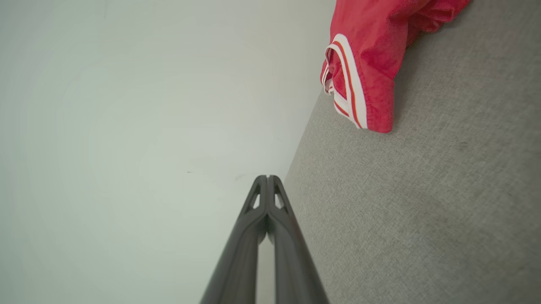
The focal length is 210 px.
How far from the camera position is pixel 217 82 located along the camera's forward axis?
1.389 ft

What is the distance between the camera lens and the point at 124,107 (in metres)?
0.43

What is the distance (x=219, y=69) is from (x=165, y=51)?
111mm

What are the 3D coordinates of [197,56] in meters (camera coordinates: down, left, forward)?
(-0.188, 0.142, 0.407)

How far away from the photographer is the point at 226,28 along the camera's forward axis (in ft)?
1.31

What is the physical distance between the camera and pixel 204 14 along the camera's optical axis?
390 millimetres

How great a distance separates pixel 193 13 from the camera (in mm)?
389

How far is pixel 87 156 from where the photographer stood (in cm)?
45.4

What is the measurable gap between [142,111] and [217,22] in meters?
0.24

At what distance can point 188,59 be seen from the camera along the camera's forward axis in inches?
16.06

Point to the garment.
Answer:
[371,59]

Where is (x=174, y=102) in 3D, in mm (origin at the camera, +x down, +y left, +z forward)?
(-102, 198, 431)

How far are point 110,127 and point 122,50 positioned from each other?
0.534 feet

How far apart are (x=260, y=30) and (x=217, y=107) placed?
177mm

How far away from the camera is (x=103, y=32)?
1.285 ft
